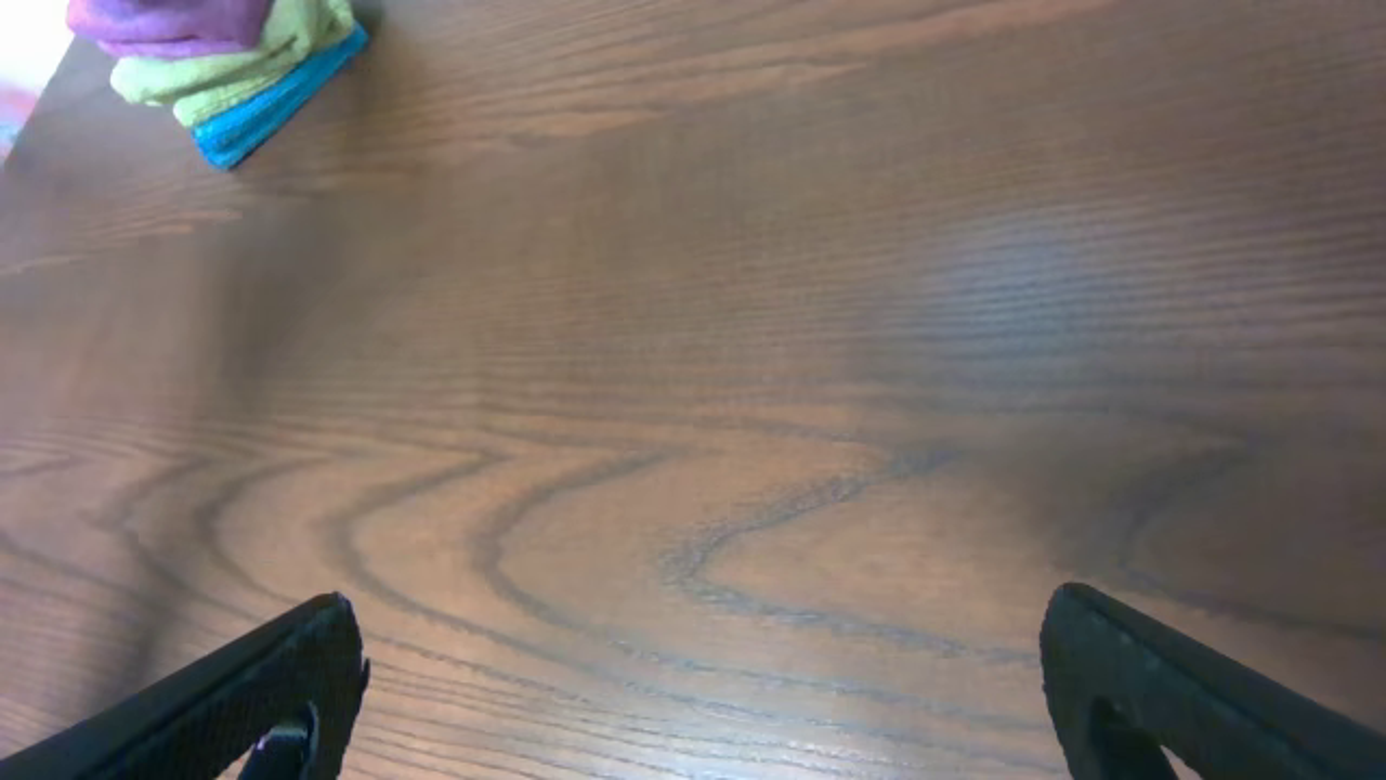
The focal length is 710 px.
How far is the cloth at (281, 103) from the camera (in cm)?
51.0
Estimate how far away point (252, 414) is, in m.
0.413
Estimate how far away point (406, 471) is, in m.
0.343
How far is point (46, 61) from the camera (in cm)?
86.4
